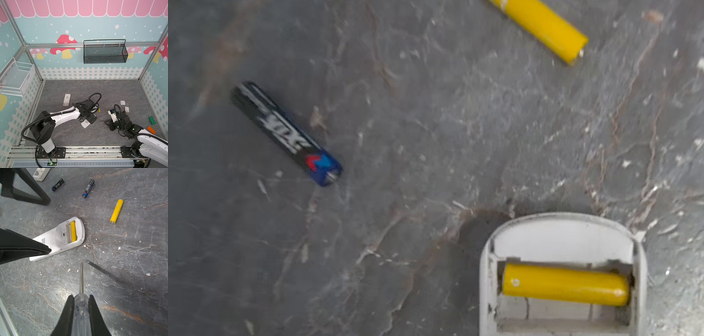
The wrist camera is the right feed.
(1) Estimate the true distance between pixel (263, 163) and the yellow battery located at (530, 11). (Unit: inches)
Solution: About 4.4 inches.
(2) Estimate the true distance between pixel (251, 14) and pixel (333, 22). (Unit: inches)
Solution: About 1.2 inches.
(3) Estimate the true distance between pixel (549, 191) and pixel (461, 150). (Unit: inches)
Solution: About 1.4 inches.
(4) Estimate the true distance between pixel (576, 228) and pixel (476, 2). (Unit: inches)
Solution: About 3.4 inches.
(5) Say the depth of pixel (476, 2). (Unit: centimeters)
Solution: About 15.6 centimeters.
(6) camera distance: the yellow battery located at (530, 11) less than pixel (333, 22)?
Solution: Yep.
